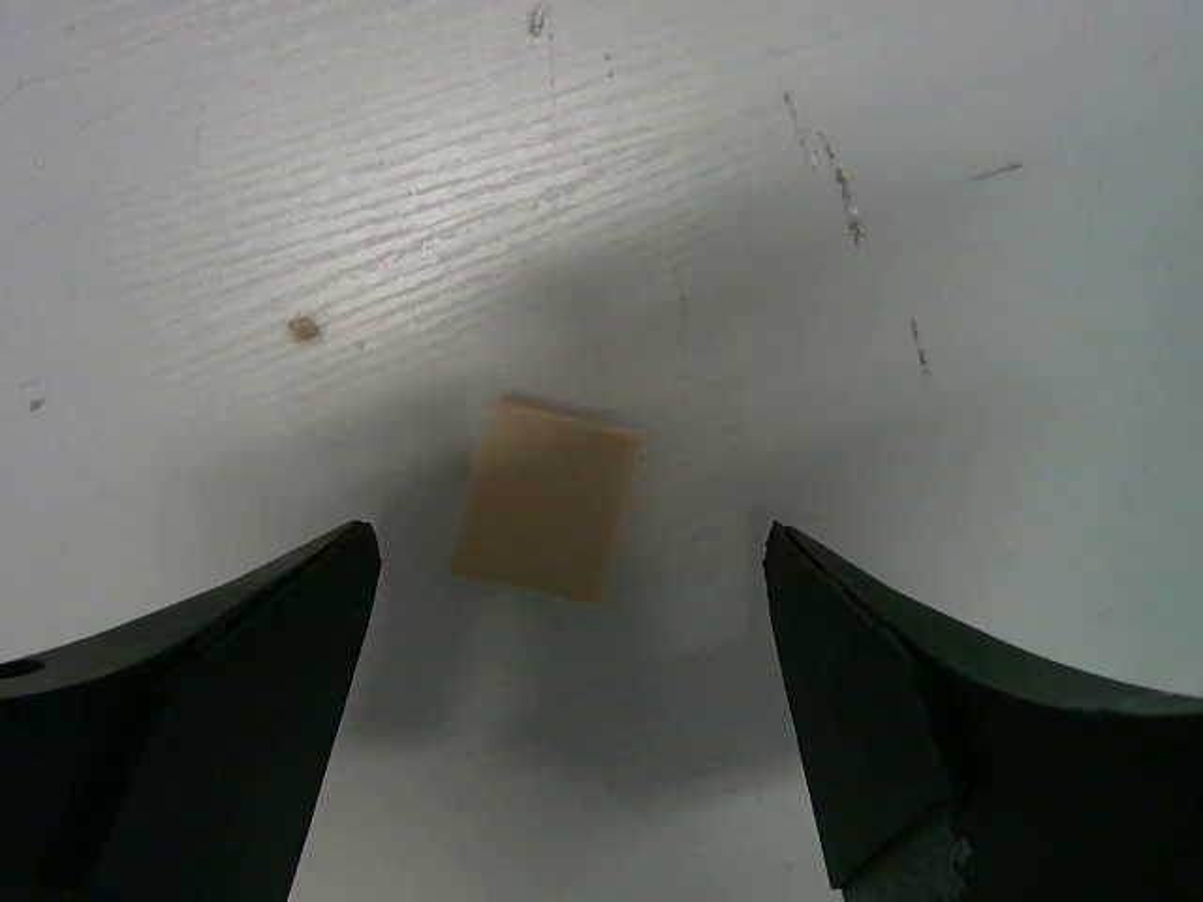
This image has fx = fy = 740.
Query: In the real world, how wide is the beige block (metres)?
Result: 0.029
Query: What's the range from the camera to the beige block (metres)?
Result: 0.138
